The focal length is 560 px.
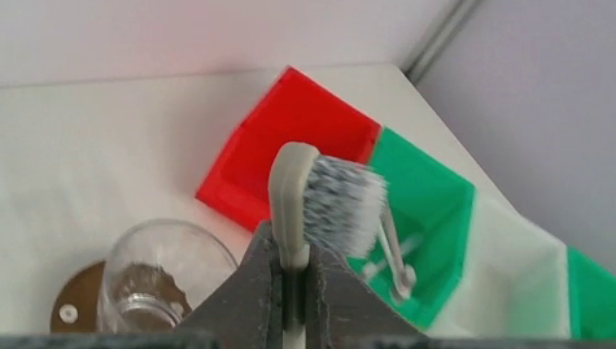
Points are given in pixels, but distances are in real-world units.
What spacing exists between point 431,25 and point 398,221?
1.170 ft

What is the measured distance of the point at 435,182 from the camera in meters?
0.606

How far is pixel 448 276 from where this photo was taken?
1.667 ft

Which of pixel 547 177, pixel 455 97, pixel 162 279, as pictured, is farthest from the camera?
pixel 455 97

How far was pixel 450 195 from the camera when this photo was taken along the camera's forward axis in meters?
0.606

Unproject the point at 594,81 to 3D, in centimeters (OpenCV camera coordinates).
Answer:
(36.7, -12.0, 71.1)

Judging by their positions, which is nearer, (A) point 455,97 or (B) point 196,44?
(B) point 196,44

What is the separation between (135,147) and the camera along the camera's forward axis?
53.3cm

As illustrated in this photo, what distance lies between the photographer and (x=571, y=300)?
55.5 cm

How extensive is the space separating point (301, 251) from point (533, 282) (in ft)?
1.834

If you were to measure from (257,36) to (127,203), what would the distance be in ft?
0.858

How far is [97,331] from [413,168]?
362 millimetres

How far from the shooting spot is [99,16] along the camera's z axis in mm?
501

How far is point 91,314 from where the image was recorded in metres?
0.384

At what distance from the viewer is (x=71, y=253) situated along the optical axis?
0.436 m

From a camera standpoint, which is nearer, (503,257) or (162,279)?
(162,279)

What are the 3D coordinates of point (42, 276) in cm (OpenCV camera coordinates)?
(-19.9, 7.7, 41.4)

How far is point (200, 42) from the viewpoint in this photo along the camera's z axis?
599 mm

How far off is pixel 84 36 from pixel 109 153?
0.110 m

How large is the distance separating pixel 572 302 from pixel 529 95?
330 millimetres

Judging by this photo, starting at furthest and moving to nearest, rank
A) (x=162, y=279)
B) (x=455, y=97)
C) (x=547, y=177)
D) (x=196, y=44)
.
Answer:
(x=455, y=97) → (x=547, y=177) → (x=196, y=44) → (x=162, y=279)

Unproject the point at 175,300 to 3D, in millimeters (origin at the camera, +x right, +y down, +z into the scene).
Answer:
(-93, 88, 391)
